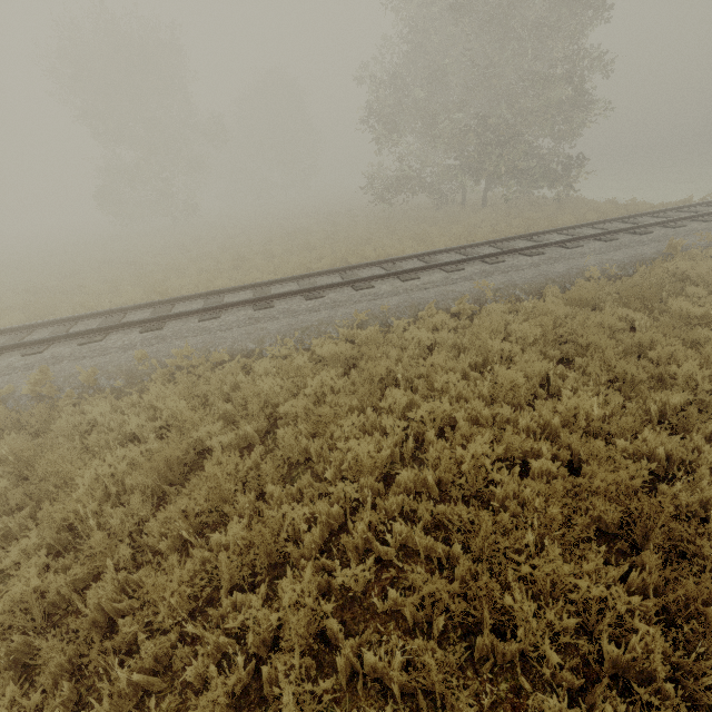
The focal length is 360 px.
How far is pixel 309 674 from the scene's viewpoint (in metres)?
3.01

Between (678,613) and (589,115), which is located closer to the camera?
(678,613)

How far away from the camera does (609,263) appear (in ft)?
33.2

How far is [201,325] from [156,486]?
487 cm

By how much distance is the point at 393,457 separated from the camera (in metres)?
5.02

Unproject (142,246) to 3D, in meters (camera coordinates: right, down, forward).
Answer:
(-14.76, -7.59, 24.67)

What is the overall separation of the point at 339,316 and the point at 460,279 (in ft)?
12.3

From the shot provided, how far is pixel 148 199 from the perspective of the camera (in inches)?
1243

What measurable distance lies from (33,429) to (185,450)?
10.2 ft

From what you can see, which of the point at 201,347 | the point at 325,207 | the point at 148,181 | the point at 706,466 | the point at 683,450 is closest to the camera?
the point at 706,466

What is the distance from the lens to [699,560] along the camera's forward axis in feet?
10.5

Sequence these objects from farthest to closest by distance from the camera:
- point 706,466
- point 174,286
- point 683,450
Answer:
1. point 174,286
2. point 683,450
3. point 706,466

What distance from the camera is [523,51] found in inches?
633

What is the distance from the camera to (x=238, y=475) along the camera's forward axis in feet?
15.1

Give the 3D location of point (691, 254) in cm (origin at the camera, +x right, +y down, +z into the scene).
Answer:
(940, -285, 998)

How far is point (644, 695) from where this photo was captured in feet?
8.09

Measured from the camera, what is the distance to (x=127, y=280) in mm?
16391

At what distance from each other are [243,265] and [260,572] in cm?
1431

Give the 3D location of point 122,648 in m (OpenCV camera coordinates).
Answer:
(-2.11, 2.65, 3.22)

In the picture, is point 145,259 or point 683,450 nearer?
point 683,450

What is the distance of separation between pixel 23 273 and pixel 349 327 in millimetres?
21326

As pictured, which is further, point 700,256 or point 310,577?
point 700,256
